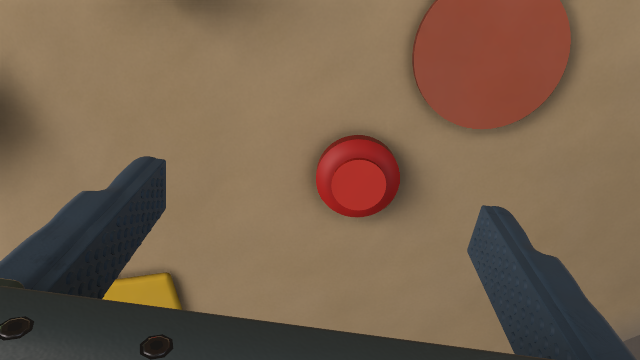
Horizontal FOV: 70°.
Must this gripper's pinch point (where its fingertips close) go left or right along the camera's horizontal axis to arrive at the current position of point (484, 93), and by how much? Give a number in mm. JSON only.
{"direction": "right", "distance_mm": 99}

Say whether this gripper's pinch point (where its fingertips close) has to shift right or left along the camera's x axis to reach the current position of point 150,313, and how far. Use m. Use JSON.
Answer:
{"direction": "left", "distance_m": 0.028}

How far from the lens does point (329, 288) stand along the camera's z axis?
0.336 meters

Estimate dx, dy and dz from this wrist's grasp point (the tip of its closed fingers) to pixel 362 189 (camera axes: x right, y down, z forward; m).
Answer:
(0.026, -0.004, 0.121)

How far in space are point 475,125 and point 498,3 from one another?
0.232 ft

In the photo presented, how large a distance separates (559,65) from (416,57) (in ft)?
0.276

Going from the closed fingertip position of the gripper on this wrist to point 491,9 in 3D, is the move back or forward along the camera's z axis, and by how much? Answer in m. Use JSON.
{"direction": "forward", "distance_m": 0.094}

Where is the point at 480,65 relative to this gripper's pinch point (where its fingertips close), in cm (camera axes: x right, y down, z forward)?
(9.4, -7.7, 10.5)

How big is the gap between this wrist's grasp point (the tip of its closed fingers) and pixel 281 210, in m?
0.153

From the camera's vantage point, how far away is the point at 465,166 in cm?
29.9

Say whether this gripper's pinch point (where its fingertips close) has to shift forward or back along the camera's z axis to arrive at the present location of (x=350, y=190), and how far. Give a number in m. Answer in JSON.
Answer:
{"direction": "forward", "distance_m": 0.122}

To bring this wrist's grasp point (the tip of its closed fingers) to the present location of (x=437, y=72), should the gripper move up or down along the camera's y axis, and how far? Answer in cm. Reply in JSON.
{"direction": "up", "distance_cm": 7.3}

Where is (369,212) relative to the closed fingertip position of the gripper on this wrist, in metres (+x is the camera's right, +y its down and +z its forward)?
(0.032, 0.012, 0.133)

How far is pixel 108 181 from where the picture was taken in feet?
1.011

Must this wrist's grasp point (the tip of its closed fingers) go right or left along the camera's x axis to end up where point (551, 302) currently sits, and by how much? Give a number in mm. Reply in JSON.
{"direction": "right", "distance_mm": 57}

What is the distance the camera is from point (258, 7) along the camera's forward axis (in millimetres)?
265

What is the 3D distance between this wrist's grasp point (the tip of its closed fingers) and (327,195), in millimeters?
129

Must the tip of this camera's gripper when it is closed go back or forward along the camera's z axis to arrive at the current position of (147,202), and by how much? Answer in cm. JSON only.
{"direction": "back", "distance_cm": 1.9}

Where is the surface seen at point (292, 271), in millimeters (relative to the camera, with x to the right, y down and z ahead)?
(-20, 67, 332)

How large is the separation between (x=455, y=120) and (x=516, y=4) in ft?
0.236
